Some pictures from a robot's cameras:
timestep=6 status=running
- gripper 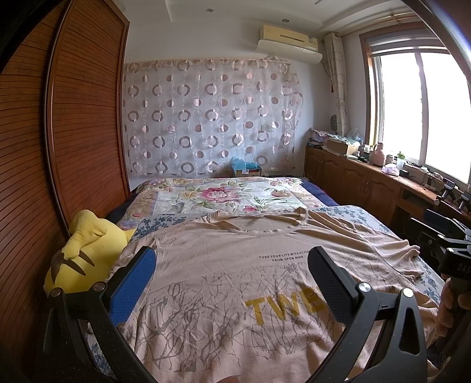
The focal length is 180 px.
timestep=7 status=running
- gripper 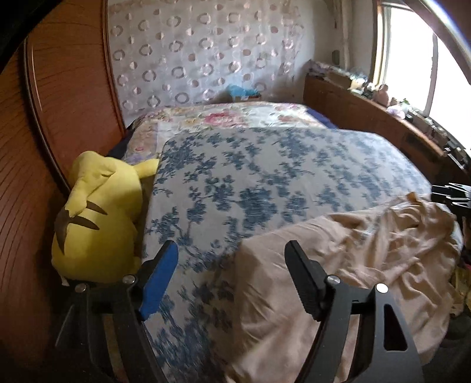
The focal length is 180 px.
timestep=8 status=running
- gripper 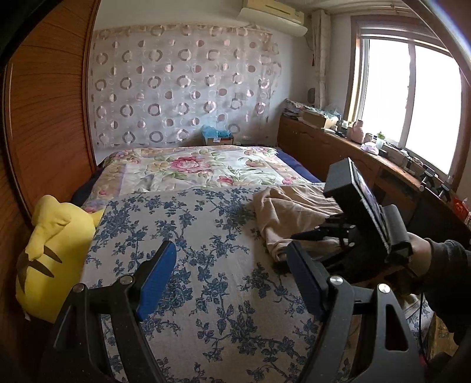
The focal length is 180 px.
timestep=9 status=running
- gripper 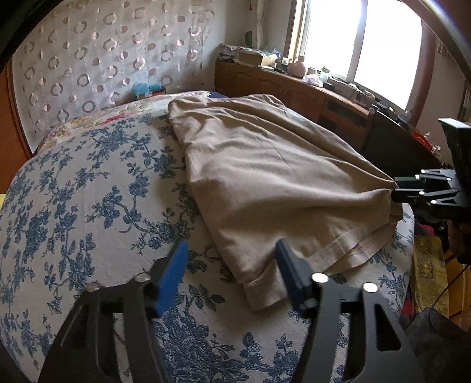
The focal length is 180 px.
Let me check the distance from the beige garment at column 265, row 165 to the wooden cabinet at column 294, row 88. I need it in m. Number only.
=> 1.42
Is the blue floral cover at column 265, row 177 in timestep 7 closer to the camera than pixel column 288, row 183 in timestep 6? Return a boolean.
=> True
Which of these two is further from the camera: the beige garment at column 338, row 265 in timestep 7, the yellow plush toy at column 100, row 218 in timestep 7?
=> yellow plush toy
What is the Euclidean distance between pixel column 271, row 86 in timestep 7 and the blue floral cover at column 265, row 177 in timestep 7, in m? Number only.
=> 2.06
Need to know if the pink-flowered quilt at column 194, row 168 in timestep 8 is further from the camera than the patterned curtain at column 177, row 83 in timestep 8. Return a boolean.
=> False
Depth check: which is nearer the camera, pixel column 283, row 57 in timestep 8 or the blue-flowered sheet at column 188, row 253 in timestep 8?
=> blue-flowered sheet at column 188, row 253 in timestep 8
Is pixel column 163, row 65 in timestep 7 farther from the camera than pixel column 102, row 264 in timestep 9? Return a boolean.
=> True
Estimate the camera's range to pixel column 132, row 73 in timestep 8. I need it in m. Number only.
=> 1.35
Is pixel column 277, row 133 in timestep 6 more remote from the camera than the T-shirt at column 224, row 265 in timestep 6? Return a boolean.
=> True
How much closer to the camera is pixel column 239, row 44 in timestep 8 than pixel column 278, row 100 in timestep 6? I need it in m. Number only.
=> 0.44
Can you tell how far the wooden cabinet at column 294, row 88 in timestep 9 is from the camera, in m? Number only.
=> 1.20
